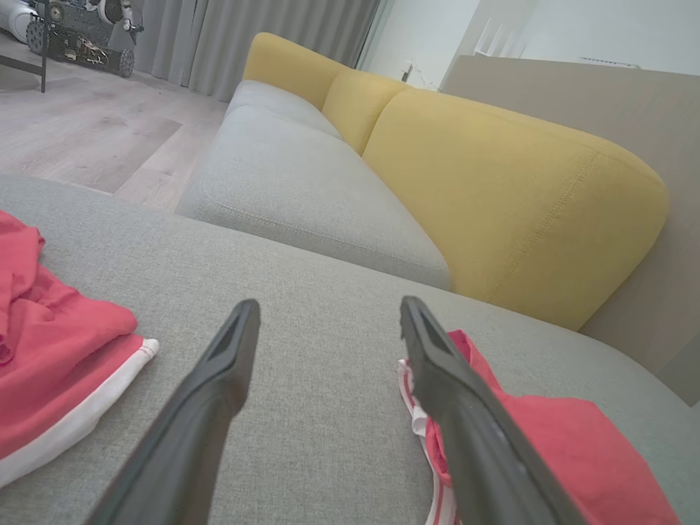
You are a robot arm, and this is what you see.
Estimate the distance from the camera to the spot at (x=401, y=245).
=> 72.4 cm
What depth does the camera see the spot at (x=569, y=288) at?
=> 75.0 cm
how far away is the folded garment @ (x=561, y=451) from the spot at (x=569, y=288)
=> 59.4 cm
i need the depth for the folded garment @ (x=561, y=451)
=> 24.6 cm
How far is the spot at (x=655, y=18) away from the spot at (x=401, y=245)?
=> 124.4 cm
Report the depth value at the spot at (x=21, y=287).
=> 20.4 cm
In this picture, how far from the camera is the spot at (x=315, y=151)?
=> 105.1 cm
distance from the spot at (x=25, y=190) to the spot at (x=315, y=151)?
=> 78.6 cm
